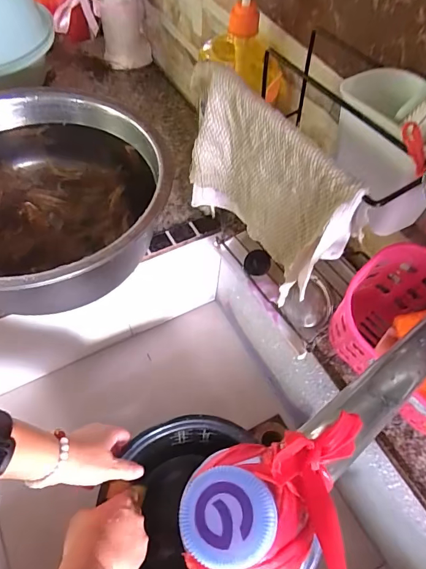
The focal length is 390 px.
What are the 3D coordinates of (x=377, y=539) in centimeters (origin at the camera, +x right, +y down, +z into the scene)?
(23.1, 36.1, 53.4)

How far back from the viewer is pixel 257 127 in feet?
1.091

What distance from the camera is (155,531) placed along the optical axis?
58.0 centimetres

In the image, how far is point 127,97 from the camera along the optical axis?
816 mm

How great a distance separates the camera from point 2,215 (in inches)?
19.93

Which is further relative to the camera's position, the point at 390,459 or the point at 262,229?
the point at 390,459

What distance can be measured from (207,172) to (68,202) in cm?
25.1

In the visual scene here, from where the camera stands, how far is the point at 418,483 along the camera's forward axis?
1.338 feet

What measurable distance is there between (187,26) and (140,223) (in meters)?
0.446

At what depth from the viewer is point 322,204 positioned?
30.4 cm

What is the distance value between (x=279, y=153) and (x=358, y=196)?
3.10 inches

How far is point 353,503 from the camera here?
55.4cm

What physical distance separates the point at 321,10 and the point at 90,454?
1.743 feet

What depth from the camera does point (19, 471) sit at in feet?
1.174

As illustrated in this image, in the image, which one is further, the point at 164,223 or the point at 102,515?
the point at 164,223

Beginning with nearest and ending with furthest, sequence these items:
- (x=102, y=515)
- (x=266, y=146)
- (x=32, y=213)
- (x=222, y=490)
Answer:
(x=222, y=490)
(x=266, y=146)
(x=102, y=515)
(x=32, y=213)

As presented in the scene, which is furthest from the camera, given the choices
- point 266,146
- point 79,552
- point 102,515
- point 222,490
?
point 102,515

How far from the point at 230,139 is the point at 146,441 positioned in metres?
0.379

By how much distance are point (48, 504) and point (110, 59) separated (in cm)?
84.3

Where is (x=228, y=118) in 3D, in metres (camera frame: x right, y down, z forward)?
(0.013, -0.144, 0.363)

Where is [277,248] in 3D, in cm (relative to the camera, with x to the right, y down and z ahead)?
(6.1, -3.2, 38.6)

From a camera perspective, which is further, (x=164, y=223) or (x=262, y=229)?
(x=164, y=223)

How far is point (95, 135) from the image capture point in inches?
23.41
